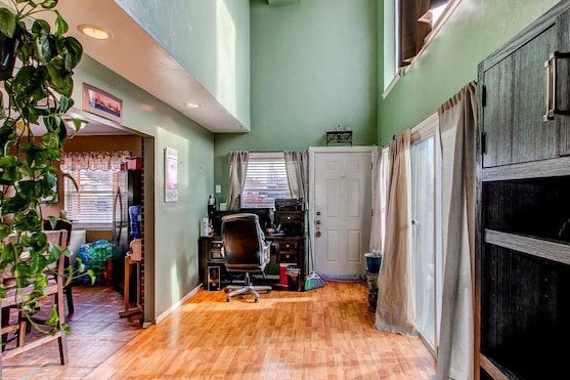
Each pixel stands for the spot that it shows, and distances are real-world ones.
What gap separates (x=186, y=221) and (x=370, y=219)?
2.82m

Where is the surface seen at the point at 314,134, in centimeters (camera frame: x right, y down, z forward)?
(50, -91, 540)

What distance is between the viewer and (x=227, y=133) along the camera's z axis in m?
5.51

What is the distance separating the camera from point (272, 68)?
549 cm

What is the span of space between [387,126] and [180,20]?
299 centimetres

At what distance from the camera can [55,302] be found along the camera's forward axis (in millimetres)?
2846

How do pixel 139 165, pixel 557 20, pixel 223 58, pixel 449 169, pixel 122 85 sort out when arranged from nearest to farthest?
pixel 557 20, pixel 449 169, pixel 122 85, pixel 223 58, pixel 139 165

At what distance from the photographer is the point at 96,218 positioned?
224 inches

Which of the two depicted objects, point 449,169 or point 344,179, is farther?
point 344,179

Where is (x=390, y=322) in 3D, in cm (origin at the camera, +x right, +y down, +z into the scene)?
(107, 134, 324)

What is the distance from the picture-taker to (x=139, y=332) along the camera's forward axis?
330 centimetres

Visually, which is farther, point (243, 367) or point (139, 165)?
point (139, 165)

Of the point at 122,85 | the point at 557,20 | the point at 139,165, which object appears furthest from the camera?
the point at 139,165

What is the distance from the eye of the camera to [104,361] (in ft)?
8.96

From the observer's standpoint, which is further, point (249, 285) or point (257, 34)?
point (257, 34)

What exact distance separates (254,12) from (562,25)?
5.53m

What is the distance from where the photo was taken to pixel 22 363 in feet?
8.90

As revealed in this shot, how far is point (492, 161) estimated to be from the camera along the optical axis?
1.02 m

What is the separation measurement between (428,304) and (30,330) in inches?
152

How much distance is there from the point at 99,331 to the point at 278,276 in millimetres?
2585

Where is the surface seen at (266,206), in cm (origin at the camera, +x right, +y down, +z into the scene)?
(-30, 27, 540)

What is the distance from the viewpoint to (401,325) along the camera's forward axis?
315 cm

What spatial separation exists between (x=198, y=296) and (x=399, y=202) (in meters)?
2.94
